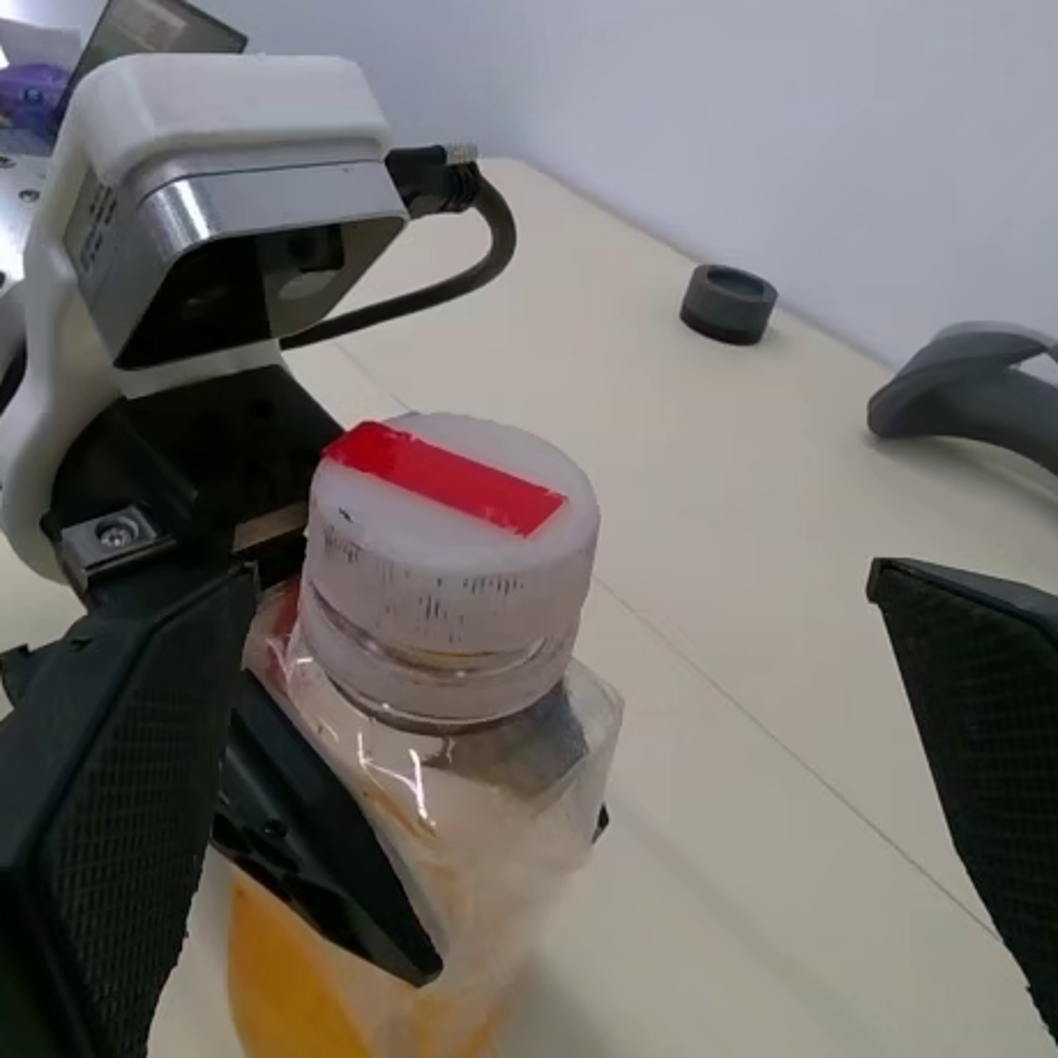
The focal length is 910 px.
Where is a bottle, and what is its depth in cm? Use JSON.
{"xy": [418, 653], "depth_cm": 11.3}
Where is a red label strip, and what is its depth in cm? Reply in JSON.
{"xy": [376, 448], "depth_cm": 12.6}
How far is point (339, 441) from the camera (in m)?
0.128
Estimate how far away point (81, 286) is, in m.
0.138
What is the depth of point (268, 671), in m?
0.133
